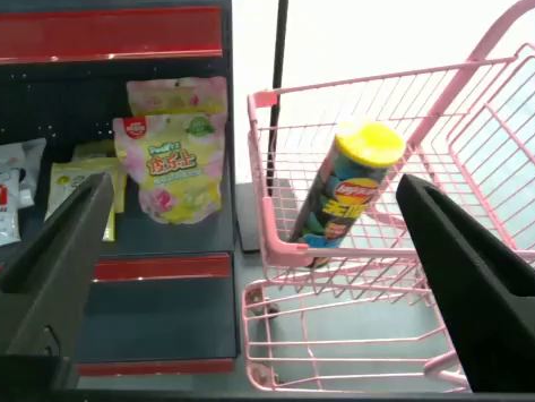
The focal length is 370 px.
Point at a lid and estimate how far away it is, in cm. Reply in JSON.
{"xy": [370, 143], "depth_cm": 35.7}
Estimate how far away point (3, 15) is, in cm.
30.6
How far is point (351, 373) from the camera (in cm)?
99.4
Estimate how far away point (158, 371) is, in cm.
92.0
